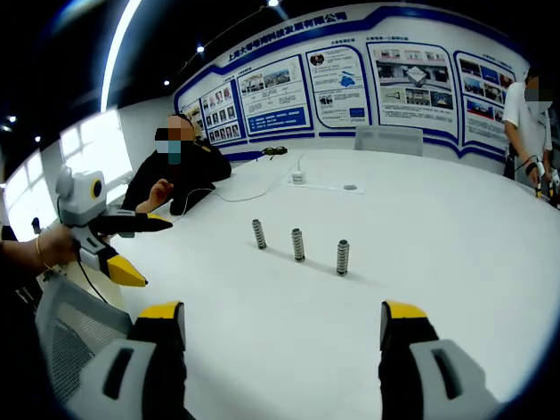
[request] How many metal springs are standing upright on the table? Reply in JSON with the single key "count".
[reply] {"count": 3}
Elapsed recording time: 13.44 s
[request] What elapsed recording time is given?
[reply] 13.44 s
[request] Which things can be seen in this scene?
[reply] There are metal springs, a white table, black and yellow gripper fingers, mesh-backed chairs, people and blue-and-white wall displays.
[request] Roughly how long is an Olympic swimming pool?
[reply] An Olympic swimming pool is 50 metres long.
[request] What's nearer the camera in this picture, the spring near column 298, row 245 or the surface at column 398, row 201?
[reply] The spring near column 298, row 245.
[request] Distance from camera: which is greater, the surface at column 380, row 287 or the surface at column 205, row 266?
[reply] The surface at column 205, row 266.
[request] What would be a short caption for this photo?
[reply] Coiled parts on a meeting table
